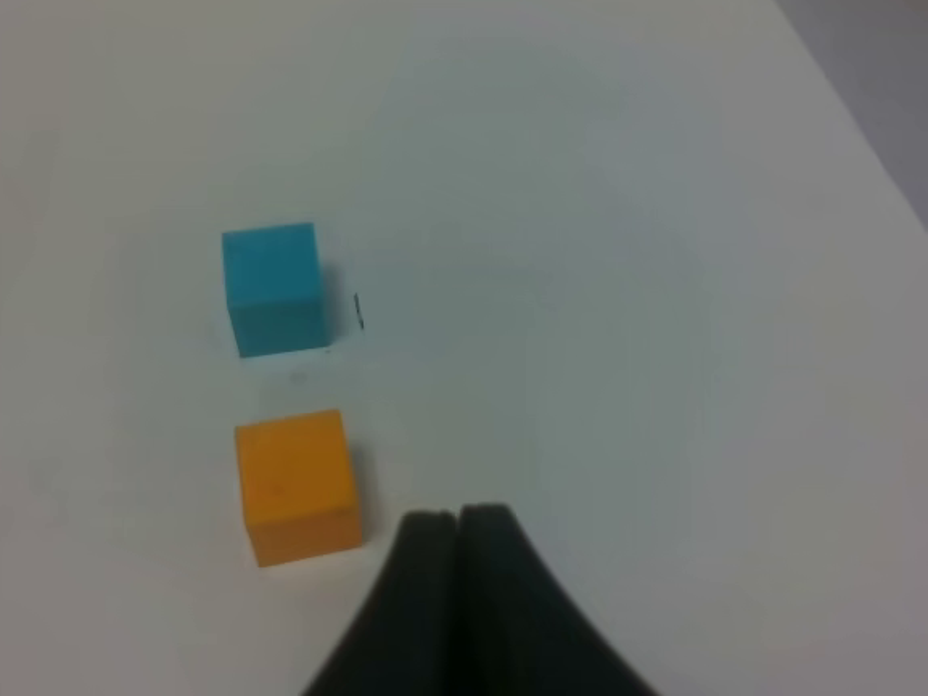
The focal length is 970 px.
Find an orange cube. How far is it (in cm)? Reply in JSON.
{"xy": [301, 502], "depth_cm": 34.6}
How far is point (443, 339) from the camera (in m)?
0.437
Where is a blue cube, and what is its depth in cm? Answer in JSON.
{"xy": [272, 269], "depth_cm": 40.9}
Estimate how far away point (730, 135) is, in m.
0.516
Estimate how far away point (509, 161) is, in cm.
50.5
